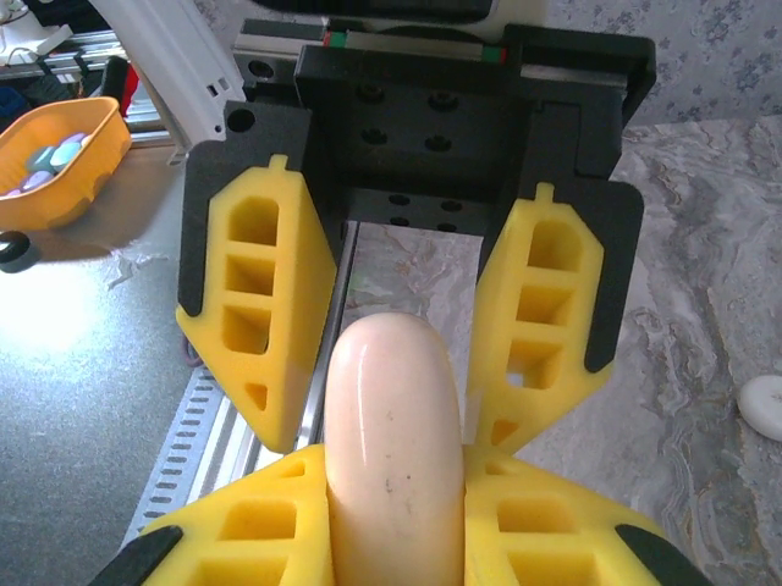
Question: Should the hand be moved left or right to match up with the small round cream disc seen at (761, 393)?
Answer: Right

Question: Tell me whether the jaws would still fall short of the small round cream disc seen at (761, 393) once pushed 300 millimetres along their axis. Yes or no?
Answer: No

